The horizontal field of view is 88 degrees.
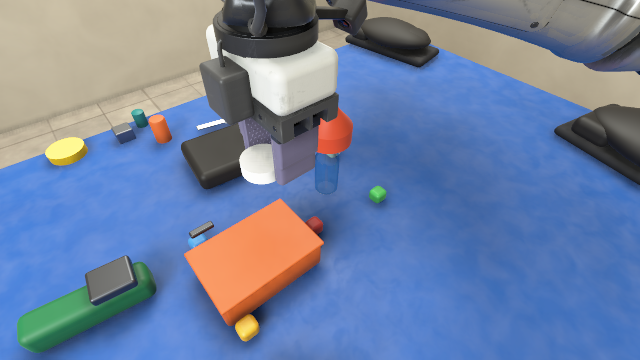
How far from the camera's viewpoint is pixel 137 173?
71.8cm

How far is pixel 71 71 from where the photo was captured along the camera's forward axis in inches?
81.19

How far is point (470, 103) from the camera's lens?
0.936 m

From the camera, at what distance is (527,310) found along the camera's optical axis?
1.703 ft

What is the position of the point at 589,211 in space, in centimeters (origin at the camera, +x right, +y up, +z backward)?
(54.1, -6.3, -66.3)

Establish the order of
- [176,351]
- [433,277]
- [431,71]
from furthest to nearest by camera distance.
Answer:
[431,71] > [433,277] > [176,351]

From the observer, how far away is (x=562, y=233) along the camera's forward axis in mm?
624

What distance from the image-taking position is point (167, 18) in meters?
2.245

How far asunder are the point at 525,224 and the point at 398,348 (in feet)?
1.187

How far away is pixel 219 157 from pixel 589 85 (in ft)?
7.189

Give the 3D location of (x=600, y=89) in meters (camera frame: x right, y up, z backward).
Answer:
(1.586, 0.512, -1.869)

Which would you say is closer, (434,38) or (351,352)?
(351,352)

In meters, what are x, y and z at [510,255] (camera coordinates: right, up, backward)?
(0.339, -0.134, -0.589)

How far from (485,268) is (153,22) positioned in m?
2.463

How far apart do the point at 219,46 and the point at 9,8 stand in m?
2.334

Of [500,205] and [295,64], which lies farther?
[500,205]

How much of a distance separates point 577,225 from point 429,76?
59.8 cm

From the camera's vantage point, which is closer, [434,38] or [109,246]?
[109,246]

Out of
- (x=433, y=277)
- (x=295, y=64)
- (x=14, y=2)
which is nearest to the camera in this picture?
(x=295, y=64)

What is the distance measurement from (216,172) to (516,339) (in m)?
0.586

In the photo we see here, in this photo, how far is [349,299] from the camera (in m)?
0.527

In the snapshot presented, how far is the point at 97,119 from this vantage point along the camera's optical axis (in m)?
2.130

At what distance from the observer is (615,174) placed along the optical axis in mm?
740
